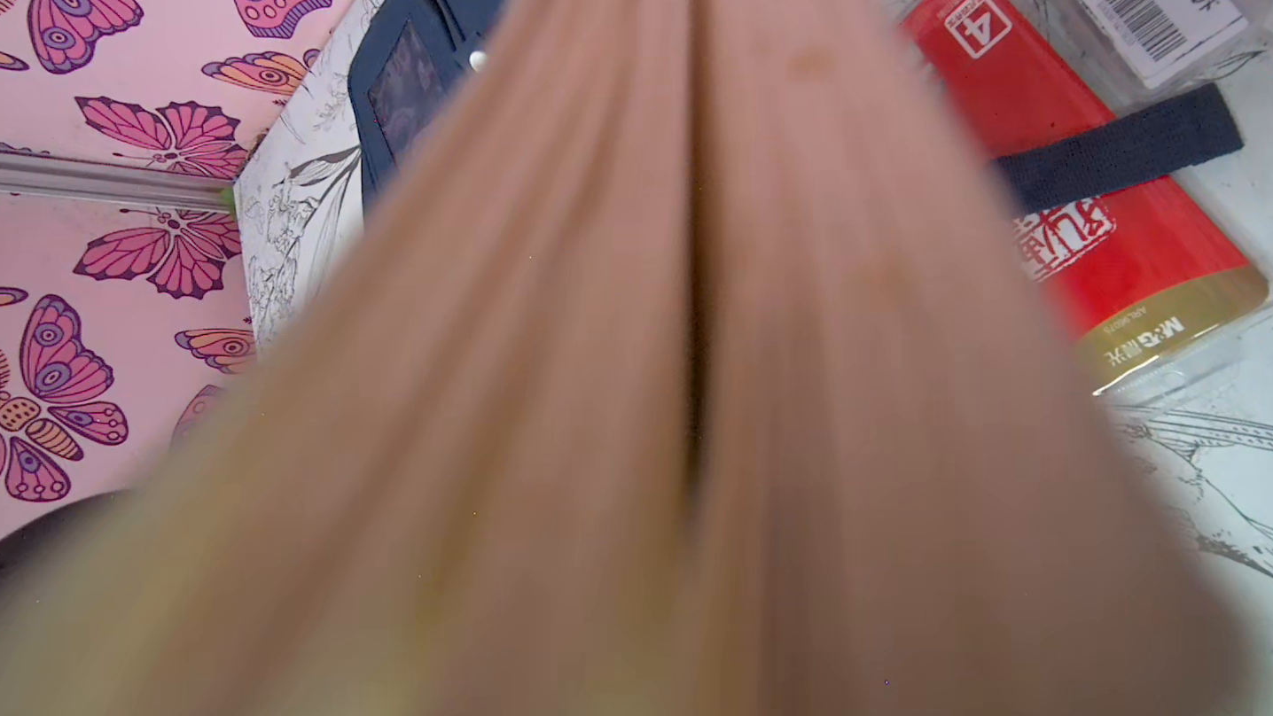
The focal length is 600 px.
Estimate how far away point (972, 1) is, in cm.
24.9
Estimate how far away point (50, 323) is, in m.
0.669
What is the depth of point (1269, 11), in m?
0.201
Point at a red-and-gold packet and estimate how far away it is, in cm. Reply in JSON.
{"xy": [1167, 254], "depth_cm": 21.2}
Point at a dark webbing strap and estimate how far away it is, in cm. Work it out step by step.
Pixel: (1120, 151)
Opposite edges: (1108, 122), (1130, 186)
Span in the image = √((1130 - 1108)² + (186 - 122)²) = 68 px
True span ≈ 2.4 cm
Depth = focal length · true span / span in the image = 600 · 2.4 / 68 = 21.2 cm
